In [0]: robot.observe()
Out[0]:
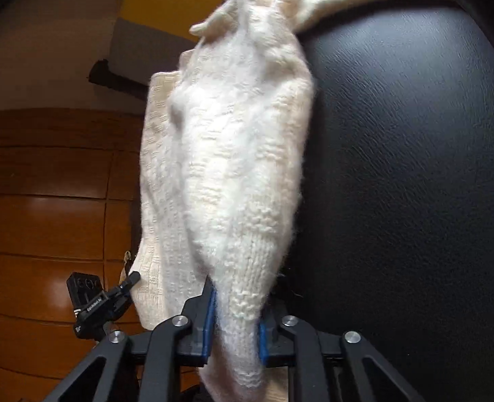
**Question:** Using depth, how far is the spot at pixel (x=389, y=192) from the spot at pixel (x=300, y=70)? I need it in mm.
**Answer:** Approx. 87 mm.

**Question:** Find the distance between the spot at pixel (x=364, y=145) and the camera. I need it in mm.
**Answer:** Approx. 94 mm.

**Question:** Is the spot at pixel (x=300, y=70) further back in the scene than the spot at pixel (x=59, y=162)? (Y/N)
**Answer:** N.

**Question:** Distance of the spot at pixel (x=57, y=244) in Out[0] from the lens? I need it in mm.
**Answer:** Approx. 843 mm.

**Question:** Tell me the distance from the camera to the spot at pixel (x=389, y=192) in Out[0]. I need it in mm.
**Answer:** Approx. 82 mm.

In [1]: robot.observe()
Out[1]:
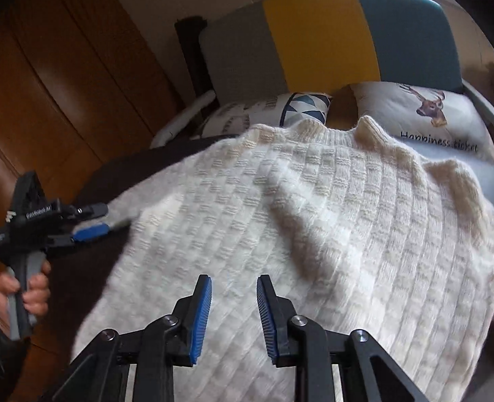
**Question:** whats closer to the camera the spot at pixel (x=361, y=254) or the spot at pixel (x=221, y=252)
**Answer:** The spot at pixel (x=361, y=254).

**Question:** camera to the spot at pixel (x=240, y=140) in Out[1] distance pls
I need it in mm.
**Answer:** Approx. 303 mm.

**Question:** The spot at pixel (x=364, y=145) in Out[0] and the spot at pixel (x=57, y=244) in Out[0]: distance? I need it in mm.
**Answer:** Approx. 1437 mm.

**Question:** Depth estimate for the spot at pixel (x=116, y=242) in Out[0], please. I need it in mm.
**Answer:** Approx. 1072 mm.

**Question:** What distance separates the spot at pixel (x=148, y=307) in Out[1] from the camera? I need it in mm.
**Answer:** Approx. 166 mm.

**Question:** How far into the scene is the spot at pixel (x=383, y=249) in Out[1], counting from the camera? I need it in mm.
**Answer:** Approx. 140 mm.

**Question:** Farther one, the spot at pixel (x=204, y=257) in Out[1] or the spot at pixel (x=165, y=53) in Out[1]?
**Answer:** The spot at pixel (x=165, y=53) in Out[1].

